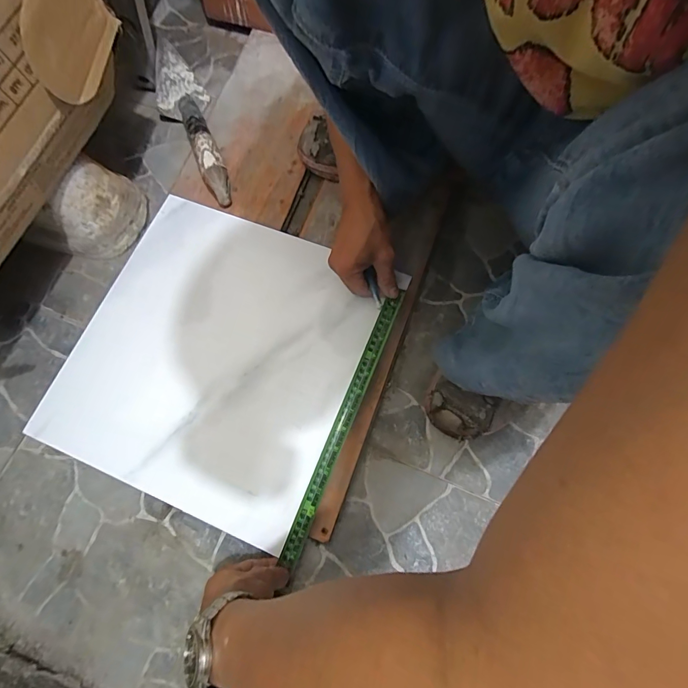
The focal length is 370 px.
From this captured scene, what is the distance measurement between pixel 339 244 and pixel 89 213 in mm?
368

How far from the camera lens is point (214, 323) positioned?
52.7 cm

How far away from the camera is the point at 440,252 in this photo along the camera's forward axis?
0.56 m

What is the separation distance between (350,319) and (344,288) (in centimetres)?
4.6

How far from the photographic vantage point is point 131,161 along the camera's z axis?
64.3 cm

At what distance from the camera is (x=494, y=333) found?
34.6 centimetres

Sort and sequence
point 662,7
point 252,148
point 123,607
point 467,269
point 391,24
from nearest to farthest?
point 662,7
point 391,24
point 123,607
point 467,269
point 252,148

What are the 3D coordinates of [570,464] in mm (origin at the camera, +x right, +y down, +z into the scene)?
(49, 26, 78)

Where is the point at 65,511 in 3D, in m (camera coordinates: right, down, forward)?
(-0.363, 0.219, 0.457)

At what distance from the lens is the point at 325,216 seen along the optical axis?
0.58 metres

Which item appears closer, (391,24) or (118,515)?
(391,24)

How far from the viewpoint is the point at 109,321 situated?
52.1cm

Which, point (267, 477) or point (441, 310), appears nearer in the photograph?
point (267, 477)

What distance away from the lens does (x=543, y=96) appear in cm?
27.8

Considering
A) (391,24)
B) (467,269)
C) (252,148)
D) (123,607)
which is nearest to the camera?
(391,24)

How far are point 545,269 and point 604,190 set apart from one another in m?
0.04

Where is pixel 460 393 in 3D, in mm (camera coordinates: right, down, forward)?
(141, 63, 446)

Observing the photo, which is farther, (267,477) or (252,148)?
(252,148)

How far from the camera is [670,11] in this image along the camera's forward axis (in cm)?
16.1

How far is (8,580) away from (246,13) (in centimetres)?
93.6

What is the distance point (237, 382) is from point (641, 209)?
0.45 meters

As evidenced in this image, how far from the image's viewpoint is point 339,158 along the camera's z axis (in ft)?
1.46

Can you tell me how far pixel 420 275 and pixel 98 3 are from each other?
0.49m
